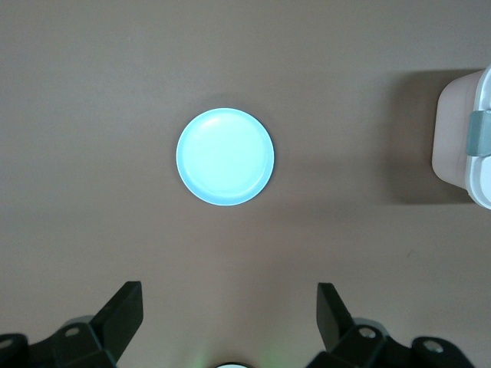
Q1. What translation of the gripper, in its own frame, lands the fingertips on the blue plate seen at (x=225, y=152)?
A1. Shift 33 millimeters to the left, 92 millimeters up and 423 millimeters forward.

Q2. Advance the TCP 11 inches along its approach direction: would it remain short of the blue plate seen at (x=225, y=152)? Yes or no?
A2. yes

